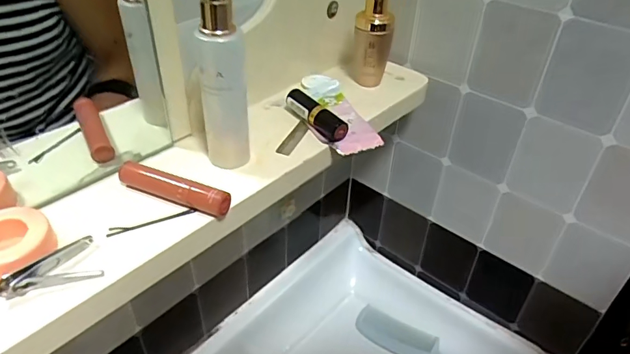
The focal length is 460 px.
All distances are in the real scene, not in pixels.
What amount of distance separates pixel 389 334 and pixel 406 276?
9.2 cm

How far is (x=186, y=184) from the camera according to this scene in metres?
0.325

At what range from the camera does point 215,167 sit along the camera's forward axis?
36.9cm

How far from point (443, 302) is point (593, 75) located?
391 mm

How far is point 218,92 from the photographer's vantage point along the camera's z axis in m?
0.325

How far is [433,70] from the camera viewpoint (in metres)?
0.564

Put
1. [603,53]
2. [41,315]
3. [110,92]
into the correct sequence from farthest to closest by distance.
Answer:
[110,92]
[603,53]
[41,315]

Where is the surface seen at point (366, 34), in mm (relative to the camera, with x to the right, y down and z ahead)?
(50, -139, 444)

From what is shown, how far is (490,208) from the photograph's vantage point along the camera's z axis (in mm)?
548

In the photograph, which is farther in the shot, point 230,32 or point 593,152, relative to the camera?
point 593,152

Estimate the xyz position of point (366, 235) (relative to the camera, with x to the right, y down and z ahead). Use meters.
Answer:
(0.083, 0.095, 0.741)

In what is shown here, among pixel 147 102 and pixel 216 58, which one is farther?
pixel 147 102

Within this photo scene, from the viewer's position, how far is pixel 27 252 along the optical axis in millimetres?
272

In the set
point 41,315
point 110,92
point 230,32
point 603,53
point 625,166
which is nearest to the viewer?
point 41,315

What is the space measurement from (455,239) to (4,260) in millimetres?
511

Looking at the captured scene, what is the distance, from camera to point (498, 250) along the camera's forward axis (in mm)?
569

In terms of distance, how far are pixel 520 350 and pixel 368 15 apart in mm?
479

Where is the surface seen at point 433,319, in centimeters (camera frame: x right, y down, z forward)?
(17.5, 21.1, 67.3)

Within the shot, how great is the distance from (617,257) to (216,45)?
1.474ft

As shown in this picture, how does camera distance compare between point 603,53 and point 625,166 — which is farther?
point 625,166

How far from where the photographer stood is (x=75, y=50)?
71.3 cm

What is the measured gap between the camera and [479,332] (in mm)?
642

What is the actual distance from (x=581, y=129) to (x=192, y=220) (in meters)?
0.371
